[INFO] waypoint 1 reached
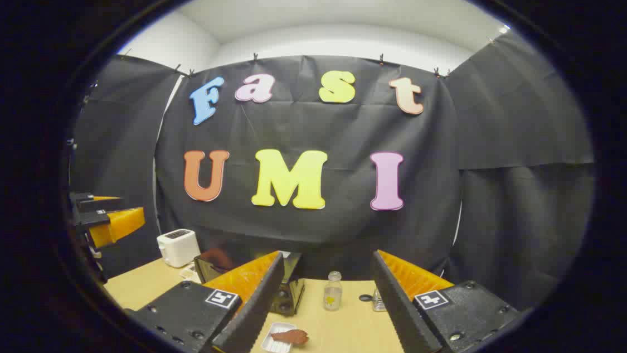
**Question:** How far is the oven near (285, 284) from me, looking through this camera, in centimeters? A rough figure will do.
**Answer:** Approximately 39cm

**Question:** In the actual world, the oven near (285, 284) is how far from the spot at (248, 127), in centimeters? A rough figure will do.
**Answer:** Approximately 82cm

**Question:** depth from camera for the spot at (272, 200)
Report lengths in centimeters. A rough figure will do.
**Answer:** Approximately 81cm

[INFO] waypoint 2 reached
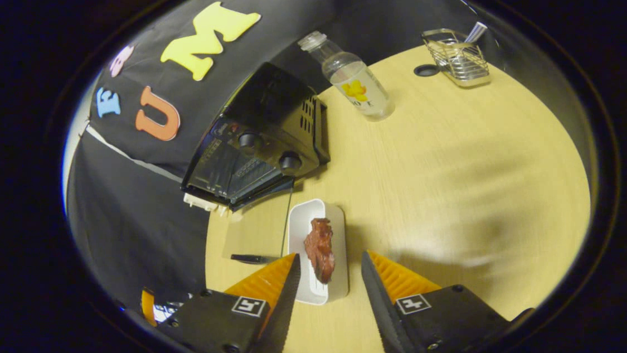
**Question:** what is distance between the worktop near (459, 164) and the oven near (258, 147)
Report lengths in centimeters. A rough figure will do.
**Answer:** Approximately 26cm

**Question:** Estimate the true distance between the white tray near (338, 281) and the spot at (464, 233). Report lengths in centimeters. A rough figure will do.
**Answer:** Approximately 16cm

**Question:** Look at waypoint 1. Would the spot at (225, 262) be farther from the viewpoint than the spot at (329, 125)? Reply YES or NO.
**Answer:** NO

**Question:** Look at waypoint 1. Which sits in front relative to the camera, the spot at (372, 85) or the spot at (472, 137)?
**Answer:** The spot at (472, 137)

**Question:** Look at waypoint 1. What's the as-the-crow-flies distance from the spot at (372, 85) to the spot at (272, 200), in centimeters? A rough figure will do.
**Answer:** Approximately 85cm

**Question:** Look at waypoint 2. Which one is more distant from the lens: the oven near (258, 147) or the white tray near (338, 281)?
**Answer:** The oven

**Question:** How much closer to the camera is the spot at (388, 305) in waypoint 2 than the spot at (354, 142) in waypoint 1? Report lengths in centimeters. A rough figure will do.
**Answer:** 73cm

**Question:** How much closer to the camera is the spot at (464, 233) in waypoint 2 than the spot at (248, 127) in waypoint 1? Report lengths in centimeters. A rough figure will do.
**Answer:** 72cm

